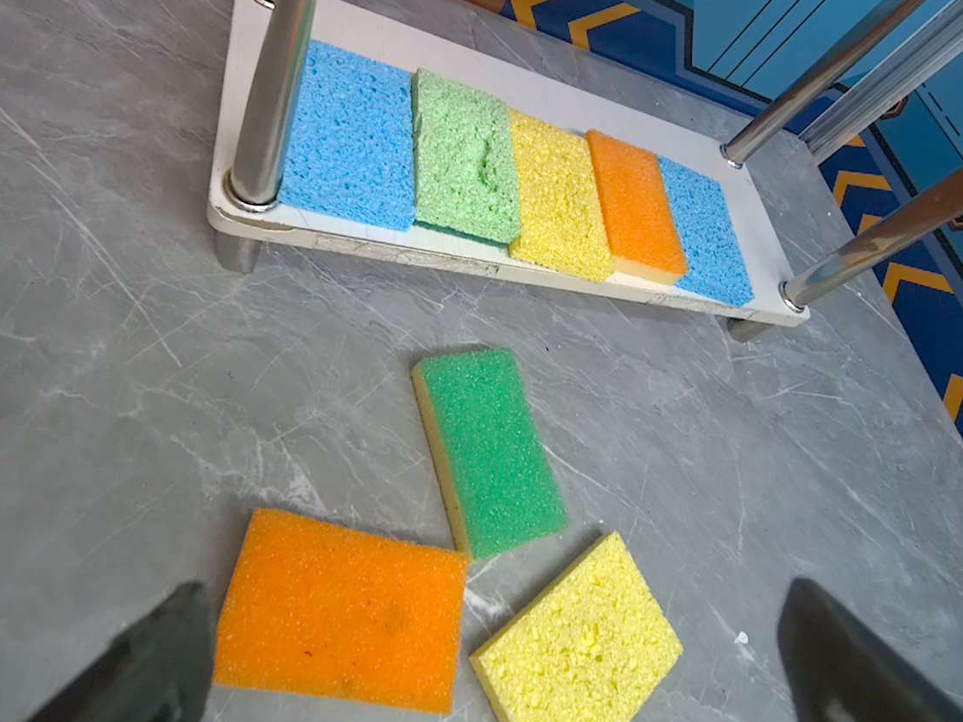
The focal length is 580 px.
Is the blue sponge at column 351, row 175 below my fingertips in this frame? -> no
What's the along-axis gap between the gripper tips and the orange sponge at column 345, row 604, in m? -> 0.125 m
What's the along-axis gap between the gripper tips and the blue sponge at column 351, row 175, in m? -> 0.262 m
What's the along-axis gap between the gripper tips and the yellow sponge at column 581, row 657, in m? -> 0.143 m
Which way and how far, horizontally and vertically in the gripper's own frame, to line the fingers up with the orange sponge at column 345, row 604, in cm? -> 7.2 cm left, 16.7 cm down
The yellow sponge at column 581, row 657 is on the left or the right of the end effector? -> right
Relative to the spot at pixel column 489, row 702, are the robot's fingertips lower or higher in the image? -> higher
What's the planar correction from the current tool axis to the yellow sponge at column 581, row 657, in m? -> 0.049 m right, 0.237 m down
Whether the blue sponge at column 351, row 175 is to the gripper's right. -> no
